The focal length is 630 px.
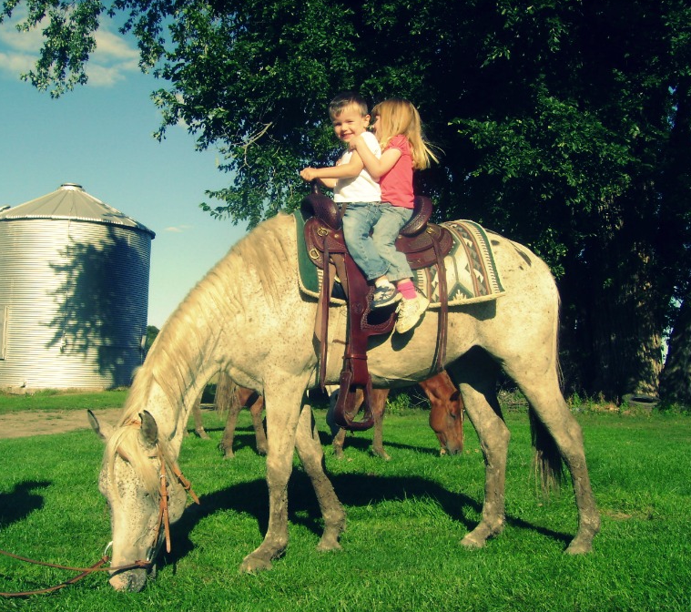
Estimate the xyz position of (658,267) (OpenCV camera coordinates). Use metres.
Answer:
(7.99, -0.99, 16.10)

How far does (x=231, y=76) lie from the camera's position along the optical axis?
13672mm

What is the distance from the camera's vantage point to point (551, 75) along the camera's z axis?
1348 cm

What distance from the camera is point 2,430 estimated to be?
1333cm

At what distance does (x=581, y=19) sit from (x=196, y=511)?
1332 cm

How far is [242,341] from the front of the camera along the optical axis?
440 centimetres

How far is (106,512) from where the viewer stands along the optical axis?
4.02 m

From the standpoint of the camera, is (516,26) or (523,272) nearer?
(523,272)

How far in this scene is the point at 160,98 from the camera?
14158 mm

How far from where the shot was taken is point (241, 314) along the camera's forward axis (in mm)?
4408

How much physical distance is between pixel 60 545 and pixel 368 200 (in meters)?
3.40

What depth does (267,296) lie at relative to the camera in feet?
14.5

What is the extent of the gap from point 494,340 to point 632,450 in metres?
5.49

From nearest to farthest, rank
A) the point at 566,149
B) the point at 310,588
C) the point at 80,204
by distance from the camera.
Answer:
1. the point at 310,588
2. the point at 566,149
3. the point at 80,204

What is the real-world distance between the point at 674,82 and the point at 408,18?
579cm

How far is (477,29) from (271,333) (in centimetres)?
1056

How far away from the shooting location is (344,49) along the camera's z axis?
1385 cm

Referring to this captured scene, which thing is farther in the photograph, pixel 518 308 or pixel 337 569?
pixel 518 308

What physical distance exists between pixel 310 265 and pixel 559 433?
2.28m

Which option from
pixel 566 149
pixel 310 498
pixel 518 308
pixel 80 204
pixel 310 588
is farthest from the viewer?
pixel 80 204

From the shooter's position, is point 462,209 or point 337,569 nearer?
point 337,569

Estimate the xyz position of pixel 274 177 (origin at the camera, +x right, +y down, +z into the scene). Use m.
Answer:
(-1.56, -2.84, 13.88)

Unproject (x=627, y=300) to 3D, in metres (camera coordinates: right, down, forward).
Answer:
(7.34, -0.15, 16.39)
